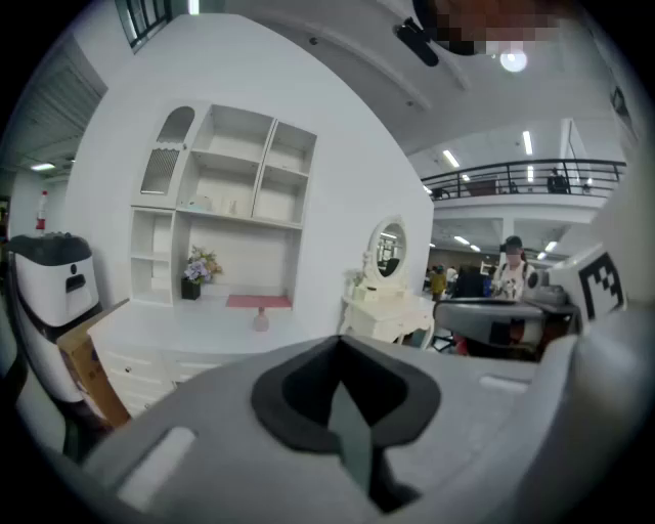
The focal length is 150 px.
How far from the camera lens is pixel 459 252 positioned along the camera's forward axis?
5142mm

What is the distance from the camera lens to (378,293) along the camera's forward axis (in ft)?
4.641

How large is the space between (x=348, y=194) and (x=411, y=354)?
1.360m

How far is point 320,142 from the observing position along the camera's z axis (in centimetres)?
107.6

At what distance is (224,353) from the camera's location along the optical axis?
1.457ft

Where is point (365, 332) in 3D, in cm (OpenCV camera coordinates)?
(25.6, 54.3, 108.5)

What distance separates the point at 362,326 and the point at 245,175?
54.38 inches

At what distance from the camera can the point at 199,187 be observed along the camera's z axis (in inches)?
29.56

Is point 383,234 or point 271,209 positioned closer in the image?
point 271,209

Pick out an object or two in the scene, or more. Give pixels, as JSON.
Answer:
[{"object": "desk", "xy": [173, 333]}]

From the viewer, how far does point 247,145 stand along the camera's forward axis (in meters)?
0.829

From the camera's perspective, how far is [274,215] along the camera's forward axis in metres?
1.017

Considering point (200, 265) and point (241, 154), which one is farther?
point (241, 154)

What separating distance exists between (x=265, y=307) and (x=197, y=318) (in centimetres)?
38.4

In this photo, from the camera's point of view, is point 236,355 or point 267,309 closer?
point 236,355

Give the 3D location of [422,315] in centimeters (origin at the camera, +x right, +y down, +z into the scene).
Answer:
(85.4, 52.7, 129.2)

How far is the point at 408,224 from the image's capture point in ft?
5.726

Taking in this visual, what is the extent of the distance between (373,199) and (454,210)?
3.645 m
